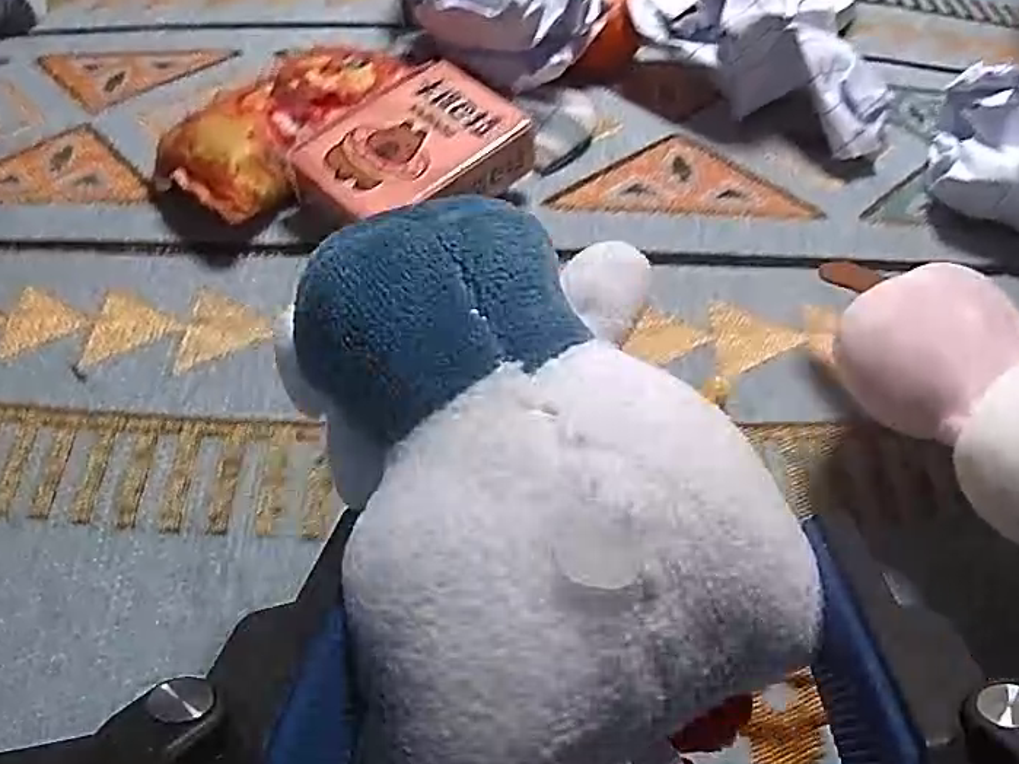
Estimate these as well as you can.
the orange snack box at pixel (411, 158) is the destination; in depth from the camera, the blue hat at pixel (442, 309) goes farther
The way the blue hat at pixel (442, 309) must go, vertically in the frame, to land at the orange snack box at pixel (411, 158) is up.
